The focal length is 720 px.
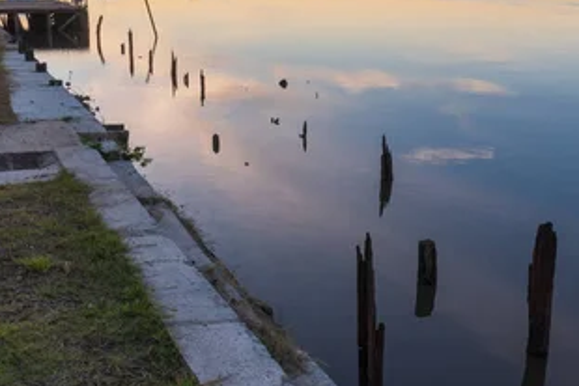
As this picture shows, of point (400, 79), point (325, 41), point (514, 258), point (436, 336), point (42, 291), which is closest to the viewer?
point (42, 291)

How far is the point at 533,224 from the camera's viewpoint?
16.3 metres

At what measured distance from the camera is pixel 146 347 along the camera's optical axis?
4929mm

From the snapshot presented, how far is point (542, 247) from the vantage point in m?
9.19

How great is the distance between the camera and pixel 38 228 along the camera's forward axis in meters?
7.13

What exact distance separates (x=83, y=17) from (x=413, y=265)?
175 ft

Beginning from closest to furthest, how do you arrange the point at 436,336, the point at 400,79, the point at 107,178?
the point at 107,178 → the point at 436,336 → the point at 400,79

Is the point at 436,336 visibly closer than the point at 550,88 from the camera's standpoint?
Yes

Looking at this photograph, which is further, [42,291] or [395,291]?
[395,291]

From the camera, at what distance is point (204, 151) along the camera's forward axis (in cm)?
2309

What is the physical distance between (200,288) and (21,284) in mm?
1425

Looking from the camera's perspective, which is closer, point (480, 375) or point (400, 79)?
point (480, 375)

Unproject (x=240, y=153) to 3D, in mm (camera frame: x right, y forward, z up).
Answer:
(-1579, 22897, 1266)

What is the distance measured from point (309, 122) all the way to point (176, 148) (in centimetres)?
692

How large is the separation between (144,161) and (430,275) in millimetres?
10878

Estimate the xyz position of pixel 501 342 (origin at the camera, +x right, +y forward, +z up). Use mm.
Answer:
(3211, 10857, -2256)

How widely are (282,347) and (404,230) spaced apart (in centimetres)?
1005

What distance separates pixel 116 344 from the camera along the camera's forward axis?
4.98 meters

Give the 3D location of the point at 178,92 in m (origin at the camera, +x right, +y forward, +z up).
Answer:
(-5.57, 35.89, 5.08)

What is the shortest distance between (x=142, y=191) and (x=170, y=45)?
174ft

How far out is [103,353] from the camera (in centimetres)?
483

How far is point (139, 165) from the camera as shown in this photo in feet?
67.9

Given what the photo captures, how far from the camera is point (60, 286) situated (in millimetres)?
5823
